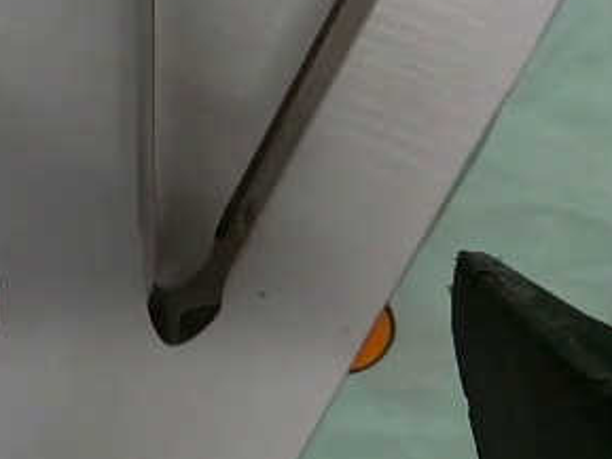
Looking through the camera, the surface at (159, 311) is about 231 mm away.
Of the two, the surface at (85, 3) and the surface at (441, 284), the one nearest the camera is the surface at (85, 3).
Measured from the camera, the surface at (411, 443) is 270 mm away.
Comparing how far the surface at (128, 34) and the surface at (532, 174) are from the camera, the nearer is the surface at (128, 34).
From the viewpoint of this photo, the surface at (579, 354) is 97 mm away.
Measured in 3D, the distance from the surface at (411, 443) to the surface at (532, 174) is 97 mm.
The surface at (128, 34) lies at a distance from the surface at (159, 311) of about 78 mm.
